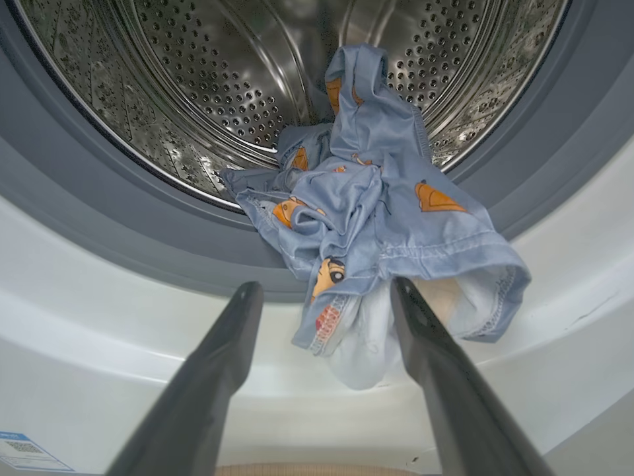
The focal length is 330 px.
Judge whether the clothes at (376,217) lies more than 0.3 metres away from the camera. no
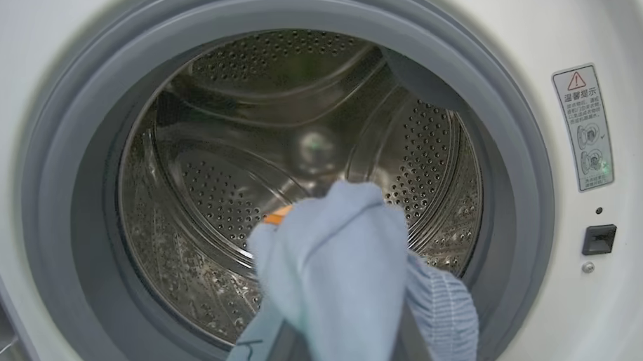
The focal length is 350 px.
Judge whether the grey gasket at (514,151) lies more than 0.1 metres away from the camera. yes
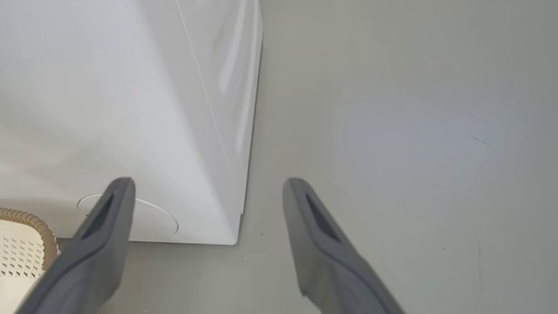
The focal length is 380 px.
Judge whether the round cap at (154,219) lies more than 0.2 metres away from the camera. yes
